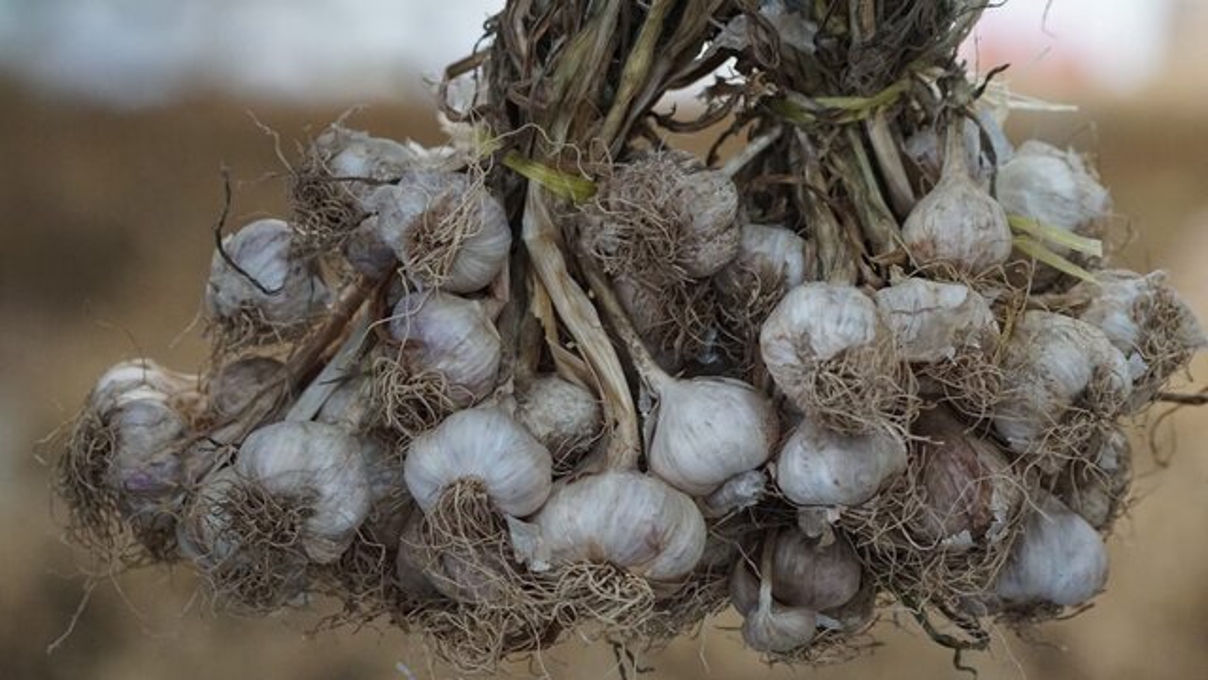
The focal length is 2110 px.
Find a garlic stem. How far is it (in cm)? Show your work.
Pixel: (584, 331)
Opposite edges: (531, 184), (637, 463)
Apparent size = √((637 − 531)² + (463 − 184)²) = 298 px
Actual size ≈ 9.6 cm
Distance from the camera = focal length × actual size / apparent size = 2110 × 9.6 / 298 = 68.0 cm
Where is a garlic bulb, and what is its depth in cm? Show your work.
Pixel: (293, 484)
Opposite edges: (193, 514), (365, 471)
Apparent size = √((365 − 193)² + (514 − 471)²) = 177 px
Actual size ≈ 5.5 cm
Distance from the camera = focal length × actual size / apparent size = 2110 × 5.5 / 177 = 65.6 cm
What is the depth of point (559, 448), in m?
0.668
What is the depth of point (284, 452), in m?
0.656
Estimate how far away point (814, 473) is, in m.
0.632
